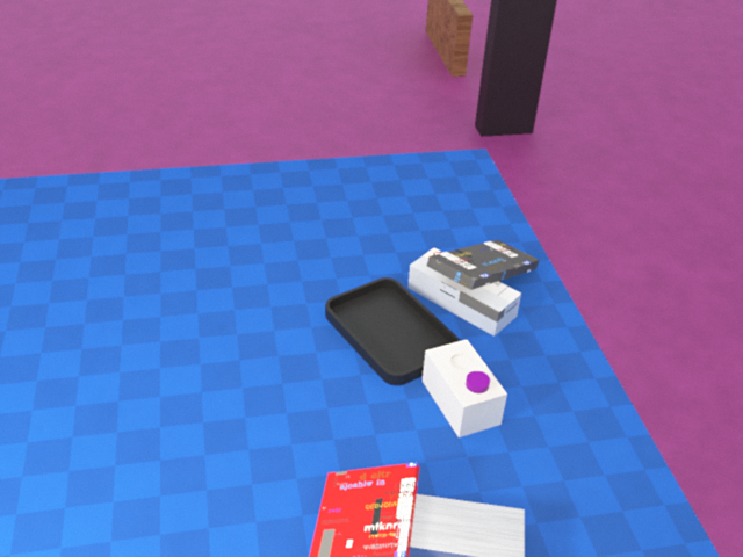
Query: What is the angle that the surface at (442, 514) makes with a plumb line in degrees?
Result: 90
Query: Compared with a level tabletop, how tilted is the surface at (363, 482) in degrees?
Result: 22
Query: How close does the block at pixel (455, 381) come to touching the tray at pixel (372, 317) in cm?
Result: 0.5
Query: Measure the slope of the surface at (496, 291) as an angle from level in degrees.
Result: 0
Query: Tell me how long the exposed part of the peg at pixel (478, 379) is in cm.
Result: 0.8
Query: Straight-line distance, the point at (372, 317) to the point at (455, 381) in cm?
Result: 15.6
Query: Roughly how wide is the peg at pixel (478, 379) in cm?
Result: 2.3
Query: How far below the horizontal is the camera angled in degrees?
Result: 39
